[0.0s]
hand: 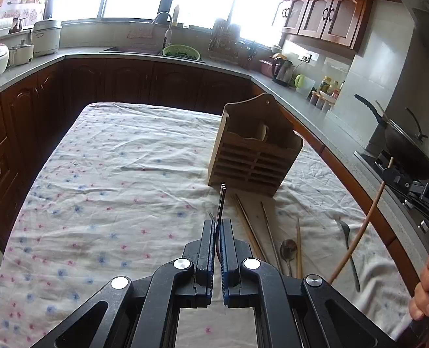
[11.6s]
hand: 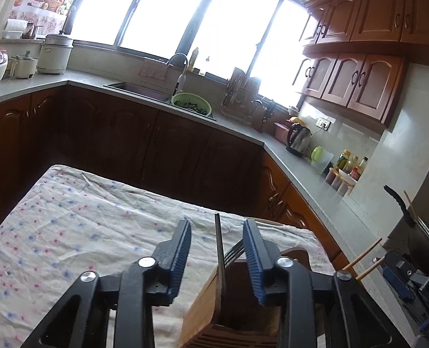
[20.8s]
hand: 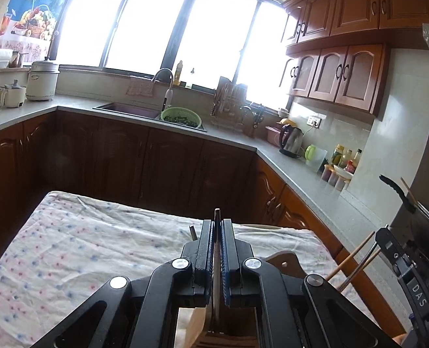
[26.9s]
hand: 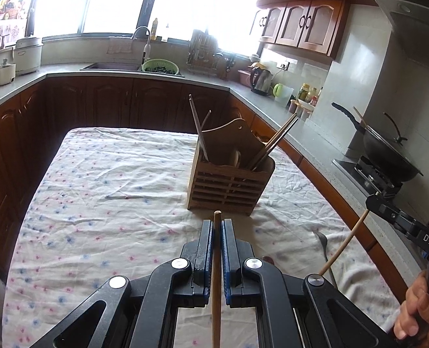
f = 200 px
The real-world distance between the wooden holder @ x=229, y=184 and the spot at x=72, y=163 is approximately 386 millimetres.
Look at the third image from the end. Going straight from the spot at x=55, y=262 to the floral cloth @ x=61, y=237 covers 54 millimetres.
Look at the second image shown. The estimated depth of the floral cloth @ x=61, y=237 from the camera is 256 millimetres.
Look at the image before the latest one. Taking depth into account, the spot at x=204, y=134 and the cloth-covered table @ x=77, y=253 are 1071 millimetres apart.
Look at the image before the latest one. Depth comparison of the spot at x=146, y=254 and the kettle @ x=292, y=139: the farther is the kettle @ x=292, y=139.
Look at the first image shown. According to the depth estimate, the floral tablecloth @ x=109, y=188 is 312 millimetres from the camera.
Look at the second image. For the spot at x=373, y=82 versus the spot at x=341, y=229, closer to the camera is the spot at x=341, y=229.
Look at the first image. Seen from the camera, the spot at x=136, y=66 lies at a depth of 1181 millimetres.
